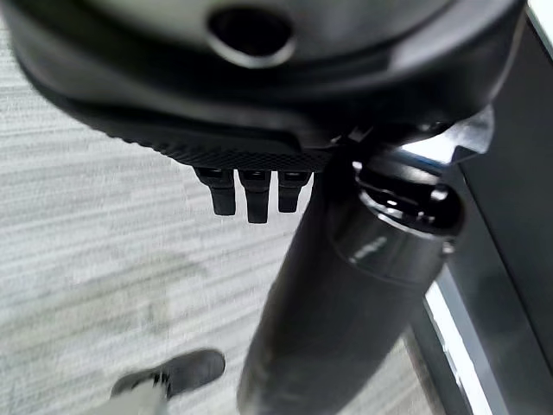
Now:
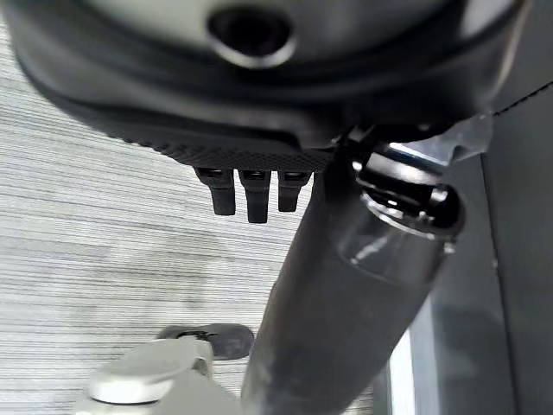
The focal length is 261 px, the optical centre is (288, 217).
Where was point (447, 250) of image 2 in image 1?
on the gripper
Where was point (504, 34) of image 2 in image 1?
on the gripper
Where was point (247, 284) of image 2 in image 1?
hidden
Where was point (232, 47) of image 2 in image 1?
on the gripper
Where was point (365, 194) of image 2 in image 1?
on the gripper
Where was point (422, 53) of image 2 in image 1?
on the gripper
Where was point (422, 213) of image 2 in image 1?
on the gripper
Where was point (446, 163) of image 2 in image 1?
on the gripper
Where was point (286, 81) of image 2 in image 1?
on the gripper
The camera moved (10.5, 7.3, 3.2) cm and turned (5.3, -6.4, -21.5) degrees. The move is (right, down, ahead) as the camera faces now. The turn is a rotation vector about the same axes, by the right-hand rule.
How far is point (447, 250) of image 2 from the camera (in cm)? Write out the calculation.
In image 1: it moves with the camera, so can't triangulate
Depth by eye ~ 7.1 cm
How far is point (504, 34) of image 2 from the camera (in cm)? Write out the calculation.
In image 1: it moves with the camera, so can't triangulate
Depth by eye ~ 4.4 cm
